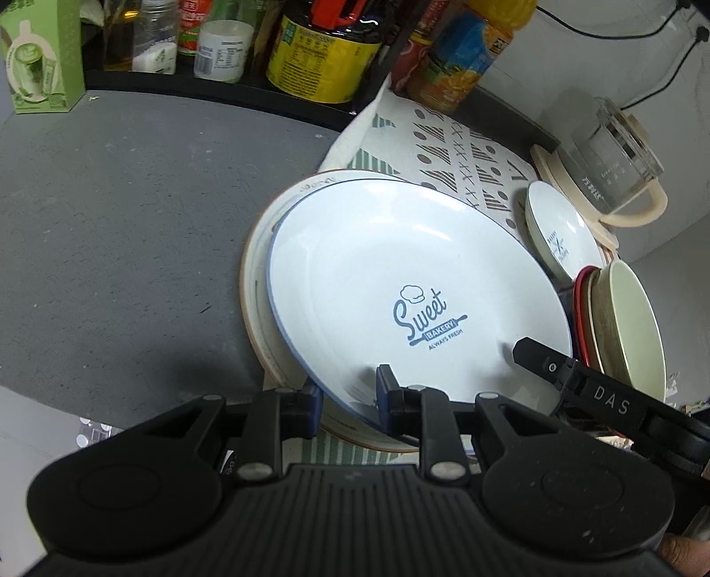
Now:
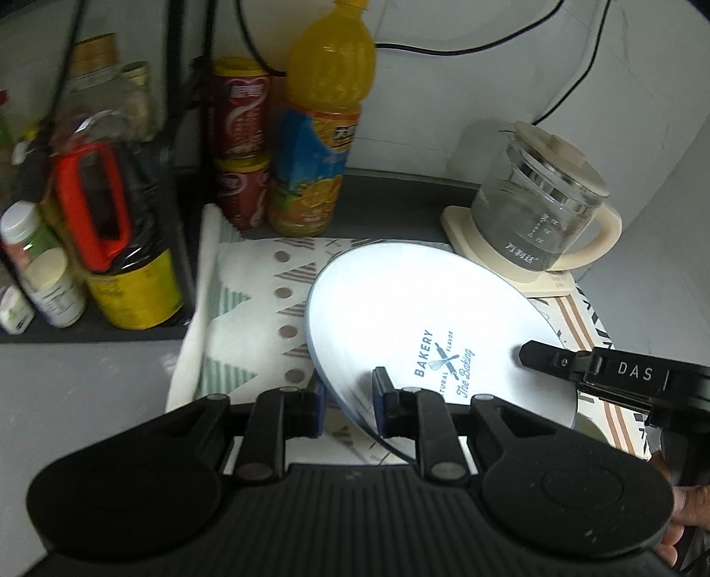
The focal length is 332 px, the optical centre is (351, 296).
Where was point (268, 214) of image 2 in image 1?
[408, 85]
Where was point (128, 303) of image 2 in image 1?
[323, 68]
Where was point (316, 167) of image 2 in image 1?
[471, 59]
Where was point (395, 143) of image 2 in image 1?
[513, 78]
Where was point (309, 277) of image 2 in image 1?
[438, 135]
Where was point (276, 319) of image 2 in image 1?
[414, 149]
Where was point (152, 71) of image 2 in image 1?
out of view
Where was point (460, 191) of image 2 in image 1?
[546, 138]
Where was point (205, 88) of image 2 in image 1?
out of view
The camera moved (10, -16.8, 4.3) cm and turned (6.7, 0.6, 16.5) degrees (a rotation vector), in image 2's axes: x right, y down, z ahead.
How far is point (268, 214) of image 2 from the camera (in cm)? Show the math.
Match in image 1: (408, 85)
Lens distortion: too large to triangulate
Depth by eye ≈ 39.2 cm
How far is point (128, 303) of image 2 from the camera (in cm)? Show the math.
Match in image 1: (323, 68)
Lens distortion: too large to triangulate
Depth by eye ≈ 22.8 cm
